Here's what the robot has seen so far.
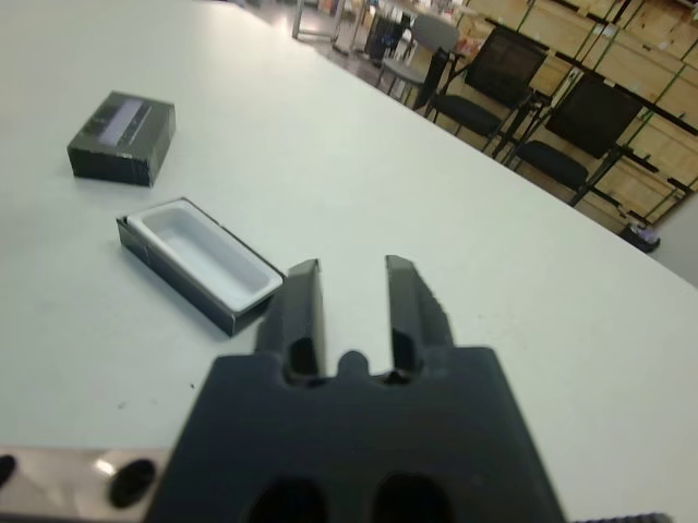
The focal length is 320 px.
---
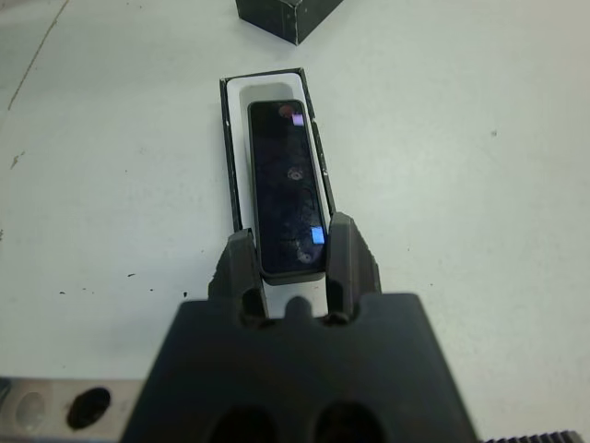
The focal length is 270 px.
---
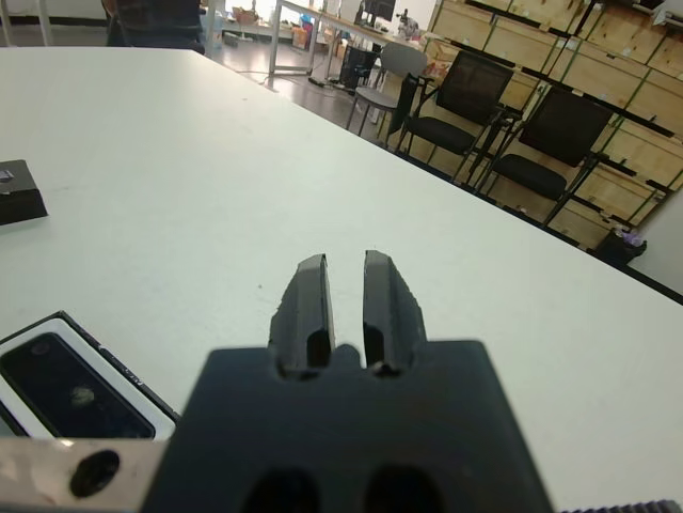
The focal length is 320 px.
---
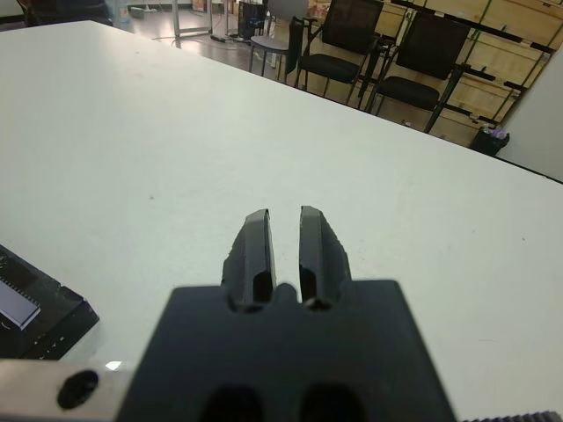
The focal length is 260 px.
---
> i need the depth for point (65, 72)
424 mm.
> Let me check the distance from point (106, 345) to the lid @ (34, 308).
44 mm.
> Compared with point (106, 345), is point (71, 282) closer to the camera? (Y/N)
N.
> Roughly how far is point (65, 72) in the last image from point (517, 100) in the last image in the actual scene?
2748 mm.
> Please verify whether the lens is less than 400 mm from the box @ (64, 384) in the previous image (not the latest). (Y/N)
Y.
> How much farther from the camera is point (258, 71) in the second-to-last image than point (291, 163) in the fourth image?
2871 mm.
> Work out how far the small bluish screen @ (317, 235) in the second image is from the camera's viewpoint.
108 mm.
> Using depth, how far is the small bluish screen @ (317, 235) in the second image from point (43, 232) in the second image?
153 mm.
